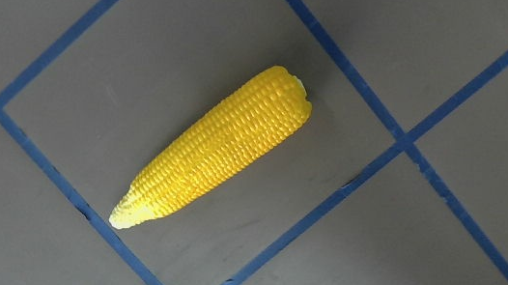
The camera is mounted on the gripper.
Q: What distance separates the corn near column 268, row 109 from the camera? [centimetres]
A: The corn near column 268, row 109 sits about 32.1 centimetres away.
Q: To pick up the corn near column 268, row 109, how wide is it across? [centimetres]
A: Approximately 4.7 centimetres.
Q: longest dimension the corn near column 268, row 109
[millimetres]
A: close to 184 millimetres
